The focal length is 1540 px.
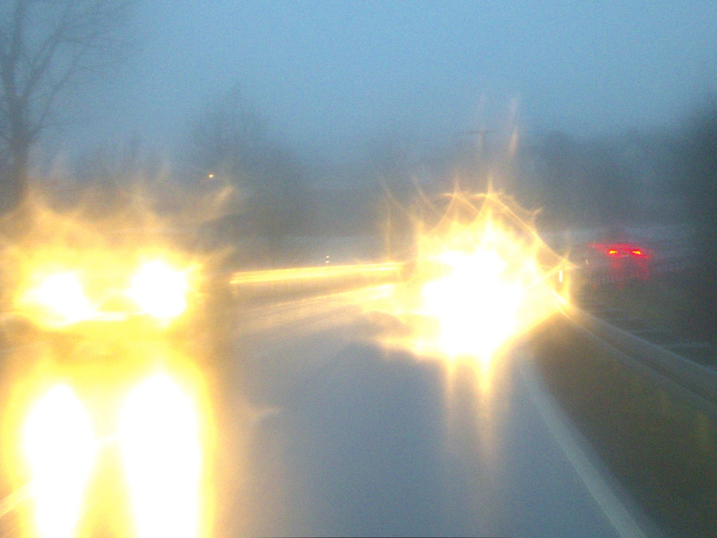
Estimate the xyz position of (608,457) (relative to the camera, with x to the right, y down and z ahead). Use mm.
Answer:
(1832, 1371, 11248)

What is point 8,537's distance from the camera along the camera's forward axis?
26.2 feet

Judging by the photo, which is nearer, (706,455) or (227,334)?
(706,455)

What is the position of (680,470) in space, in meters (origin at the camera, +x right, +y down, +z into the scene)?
(2.21, 1.38, 10.55)

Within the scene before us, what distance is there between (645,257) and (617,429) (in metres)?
67.0

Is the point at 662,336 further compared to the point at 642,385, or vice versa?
the point at 642,385

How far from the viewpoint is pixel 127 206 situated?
50.4 metres

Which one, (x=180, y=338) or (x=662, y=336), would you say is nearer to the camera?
(x=662, y=336)

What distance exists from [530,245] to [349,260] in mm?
24702

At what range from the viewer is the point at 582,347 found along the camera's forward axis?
73.4ft

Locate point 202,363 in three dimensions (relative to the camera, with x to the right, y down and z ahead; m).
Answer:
(-2.00, 1.21, 19.76)

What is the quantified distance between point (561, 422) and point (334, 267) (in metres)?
36.4

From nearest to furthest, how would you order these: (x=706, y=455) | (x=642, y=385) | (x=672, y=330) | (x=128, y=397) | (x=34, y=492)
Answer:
(x=34, y=492)
(x=706, y=455)
(x=672, y=330)
(x=642, y=385)
(x=128, y=397)

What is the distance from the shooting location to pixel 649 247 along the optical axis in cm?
7906

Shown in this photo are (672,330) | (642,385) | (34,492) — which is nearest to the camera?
(34,492)

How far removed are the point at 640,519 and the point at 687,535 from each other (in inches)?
12.9

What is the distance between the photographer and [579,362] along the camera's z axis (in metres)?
19.8

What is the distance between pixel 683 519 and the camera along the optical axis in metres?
8.87

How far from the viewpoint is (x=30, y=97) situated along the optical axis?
6570 centimetres

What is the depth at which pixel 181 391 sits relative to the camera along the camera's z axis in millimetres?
19478

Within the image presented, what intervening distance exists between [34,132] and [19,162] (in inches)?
55.9

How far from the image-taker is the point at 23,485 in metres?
8.79

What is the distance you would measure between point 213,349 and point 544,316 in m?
7.35
